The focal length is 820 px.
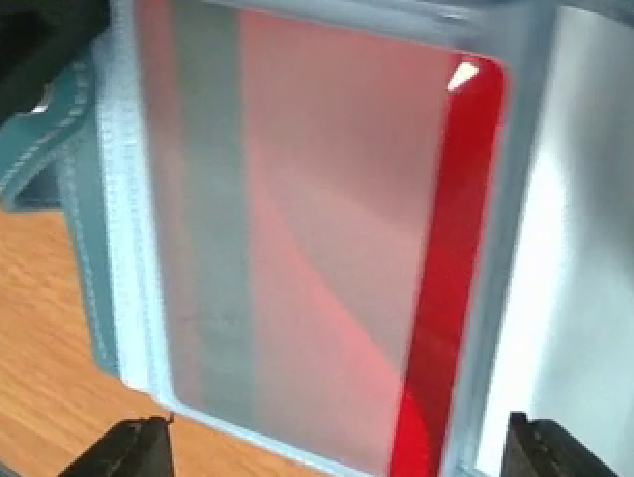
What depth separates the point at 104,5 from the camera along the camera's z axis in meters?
0.116

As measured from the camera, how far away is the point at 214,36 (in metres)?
0.111

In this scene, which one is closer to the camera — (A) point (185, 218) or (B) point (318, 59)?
(B) point (318, 59)

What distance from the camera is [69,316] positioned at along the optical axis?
0.188 m

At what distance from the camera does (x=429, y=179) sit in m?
0.109

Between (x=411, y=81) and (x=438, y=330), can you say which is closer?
(x=411, y=81)

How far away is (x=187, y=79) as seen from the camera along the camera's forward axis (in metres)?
0.117

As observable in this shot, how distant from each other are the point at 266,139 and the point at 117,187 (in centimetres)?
3.3

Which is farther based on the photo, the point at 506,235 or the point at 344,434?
the point at 344,434

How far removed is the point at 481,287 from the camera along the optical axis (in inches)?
4.66

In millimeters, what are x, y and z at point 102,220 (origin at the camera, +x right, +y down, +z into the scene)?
(-38, -3, 145)

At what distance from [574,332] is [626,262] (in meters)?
0.016

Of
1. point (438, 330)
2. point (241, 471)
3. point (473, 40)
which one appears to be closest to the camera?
point (473, 40)

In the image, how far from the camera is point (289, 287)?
132 millimetres

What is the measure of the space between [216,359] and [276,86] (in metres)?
0.060

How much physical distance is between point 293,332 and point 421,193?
1.54 inches

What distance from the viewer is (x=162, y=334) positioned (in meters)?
0.154

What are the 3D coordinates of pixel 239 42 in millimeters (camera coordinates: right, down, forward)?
(-11, -27, 110)

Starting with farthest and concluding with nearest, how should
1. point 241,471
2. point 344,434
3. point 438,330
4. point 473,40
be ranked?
point 241,471
point 344,434
point 438,330
point 473,40

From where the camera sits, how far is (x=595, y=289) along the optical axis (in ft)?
0.370

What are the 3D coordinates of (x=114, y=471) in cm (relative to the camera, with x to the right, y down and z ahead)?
(-2.0, 2.2, 8.1)

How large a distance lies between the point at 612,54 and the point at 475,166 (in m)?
0.022
